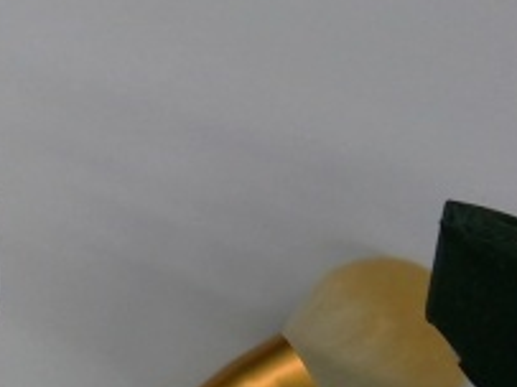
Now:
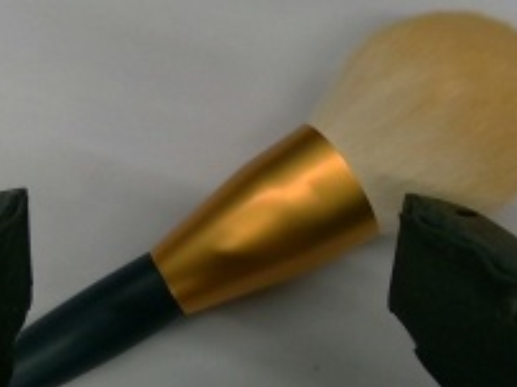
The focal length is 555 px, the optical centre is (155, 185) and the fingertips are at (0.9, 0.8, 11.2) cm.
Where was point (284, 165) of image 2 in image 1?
[259, 364]
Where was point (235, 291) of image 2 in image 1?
out of view
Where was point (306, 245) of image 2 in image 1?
out of view
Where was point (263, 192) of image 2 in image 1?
[243, 384]
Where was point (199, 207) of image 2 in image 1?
out of view
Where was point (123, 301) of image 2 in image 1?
out of view
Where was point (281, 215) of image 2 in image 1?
out of view
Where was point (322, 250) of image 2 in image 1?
out of view
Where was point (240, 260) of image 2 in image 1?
out of view
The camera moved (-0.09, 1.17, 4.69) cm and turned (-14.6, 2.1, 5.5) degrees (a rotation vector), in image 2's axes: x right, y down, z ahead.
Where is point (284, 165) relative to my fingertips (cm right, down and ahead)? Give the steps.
Match in image 1: (259, 364)
Lens distortion: small
Corrected for the turn = (259, 364) rotated by (14.6, -2.1, -5.5) degrees = (243, 207)
Disparity in y = 207 − 165 = 42 px
Pixels from centre = 207 − 185 = 22 px
Depth = (focal length × move down − pixels from centre × move ahead) / disparity = (555 × 1.17 − 22 × 4.69) / 42 = (649.35 − 103.18) / 42 = 546.17 / 42 = 13.0 cm
Right of the camera = (x − centre x) × depth / focal length = (284 − 155) × 13.0 / 555 = 3.0 cm
Down from the camera = (y − centre y) × depth / focal length = (165 − 185) × 13.0 / 555 = -0.5 cm
From the fingertips = (right, down, depth) − fingertips = (3.0, -0.5, 13.0) − (0.9, 0.8, 11.2) = (2.1, -1.3, 1.8) cm
If I closed now, would that point be between the fingertips? no
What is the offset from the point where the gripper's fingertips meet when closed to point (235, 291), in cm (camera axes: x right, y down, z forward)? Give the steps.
Match in image 1: out of view, so can't triangulate
Depth ≈ 12.3 cm
Right of the camera = (x − centre x) × depth / focal length = (235 − 155) × 12.3 / 555 = 1.8 cm
Down from the camera = (y − centre y) × depth / focal length = (291 − 185) × 12.3 / 555 = 2.3 cm
From the fingertips = (right, down, depth) − fingertips = (1.8, 2.3, 12.3) − (0.9, 0.8, 11.2) = (0.9, 1.5, 1.1) cm
If I closed now, would that point be between the fingertips? maybe
